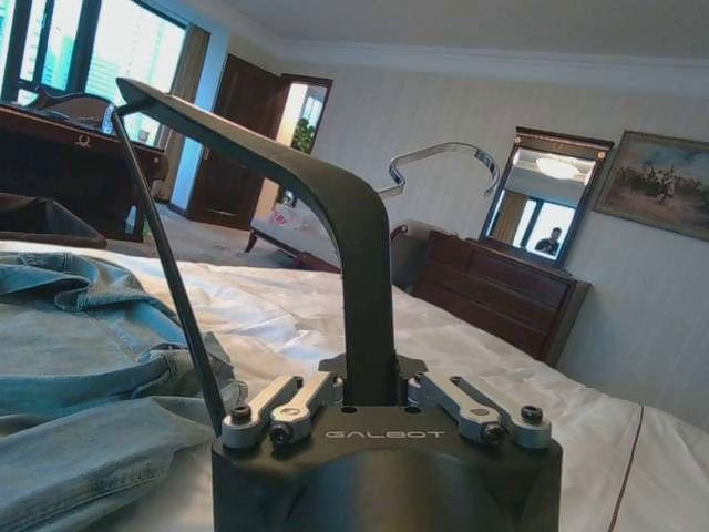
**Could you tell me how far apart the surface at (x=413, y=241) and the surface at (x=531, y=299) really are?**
3.3 feet

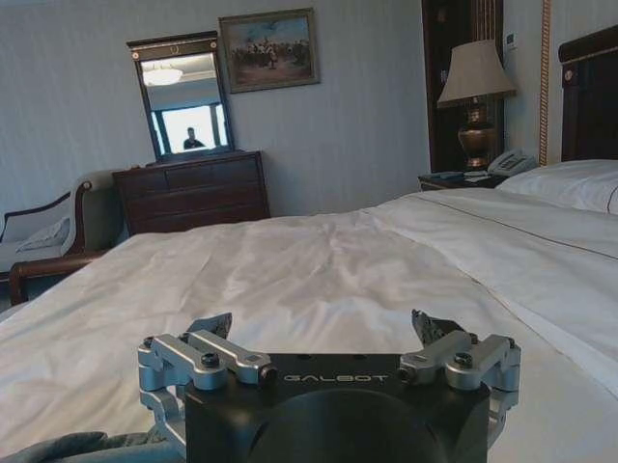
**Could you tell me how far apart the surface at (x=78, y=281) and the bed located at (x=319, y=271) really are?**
2.2 feet

